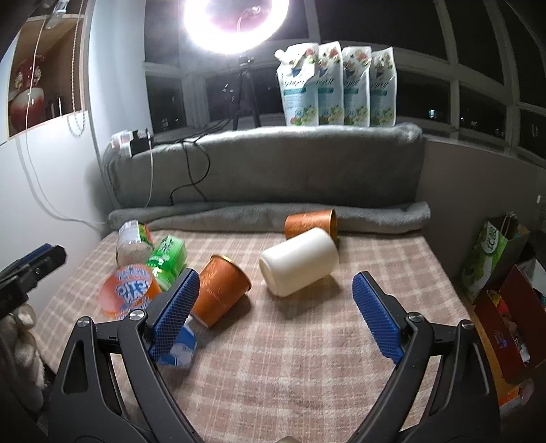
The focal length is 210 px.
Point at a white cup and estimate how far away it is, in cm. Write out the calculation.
Pixel: (304, 259)
Edge pixels: (289, 239), (310, 283)
Apparent size = sqrt((310 - 289)^2 + (283 - 239)^2) = 49 px
Physical size: about 6.6 cm
Distance = focal length * physical size / apparent size = 210 * 6.6 / 49 = 28.3 cm
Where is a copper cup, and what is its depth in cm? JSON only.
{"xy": [222, 282], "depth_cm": 24.2}
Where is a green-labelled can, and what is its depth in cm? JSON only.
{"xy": [166, 262], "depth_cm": 28.9}
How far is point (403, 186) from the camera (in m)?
0.379
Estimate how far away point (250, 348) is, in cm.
21.0
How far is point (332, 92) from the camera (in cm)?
41.9
